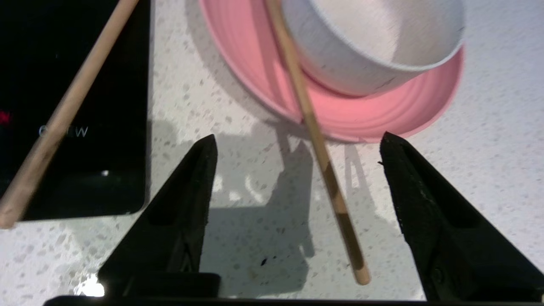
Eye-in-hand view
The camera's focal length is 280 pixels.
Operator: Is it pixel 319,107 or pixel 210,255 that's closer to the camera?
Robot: pixel 210,255
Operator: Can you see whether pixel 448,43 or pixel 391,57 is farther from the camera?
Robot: pixel 391,57
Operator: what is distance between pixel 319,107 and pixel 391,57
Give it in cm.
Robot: 7.6
